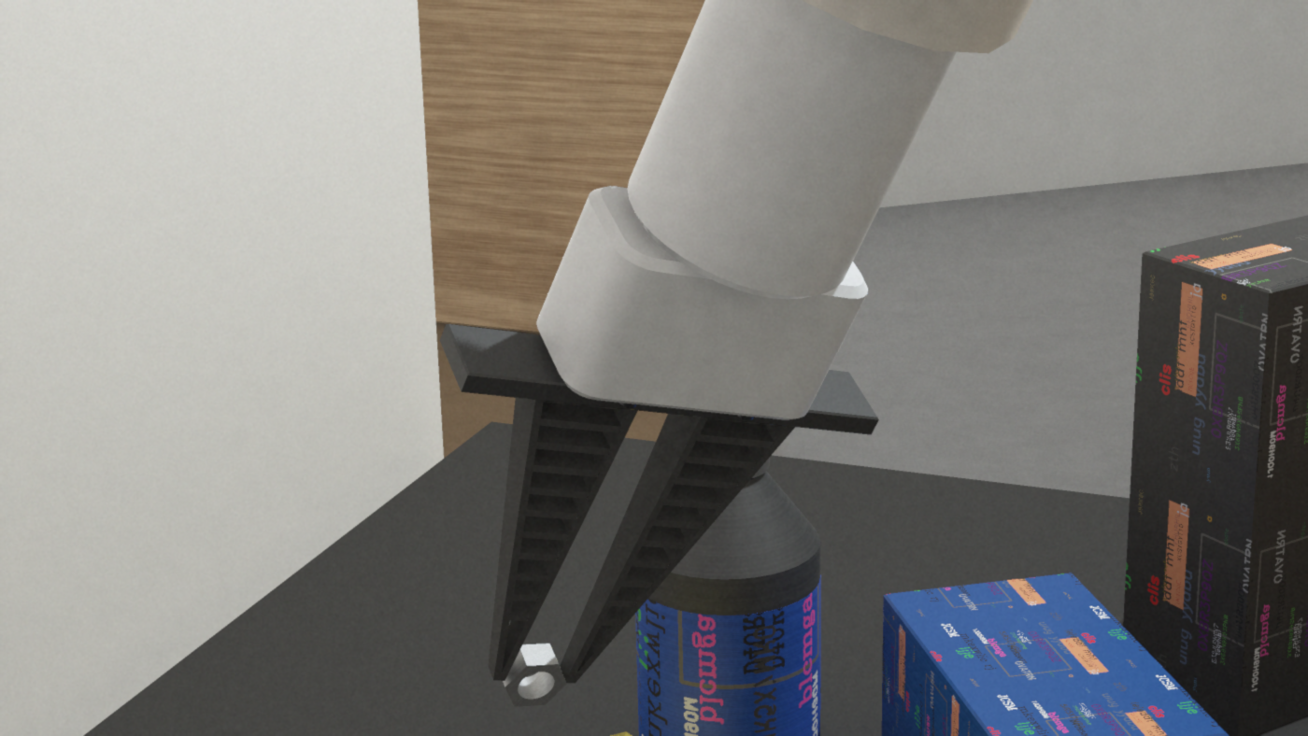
**Question:** what depth is the nut near (538,683) at
In m, please. Format: JSON
**Answer:** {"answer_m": 0.624}

**Question:** depth of the bottle near (736,627)
In m, please. Format: JSON
**Answer:** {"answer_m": 0.750}

**Question:** Need depth of pixel (1130,733) from the camera. In m, please. Format: JSON
**Answer:** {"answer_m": 0.681}

**Question:** Pixel (681,36) or pixel (1168,392), which one's closer? Format: JSON
**Answer:** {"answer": "pixel (1168,392)"}

**Question:** Pixel (896,3) and pixel (29,687): which of them is farther from the lens? Format: JSON
**Answer:** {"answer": "pixel (29,687)"}

**Question:** How far from the camera would you say pixel (500,653) is (m)? Format: JSON
**Answer:** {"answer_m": 0.606}

**Question:** how far away is pixel (740,718) from the camera in this shot
In m, please. Format: JSON
**Answer:** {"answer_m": 0.761}

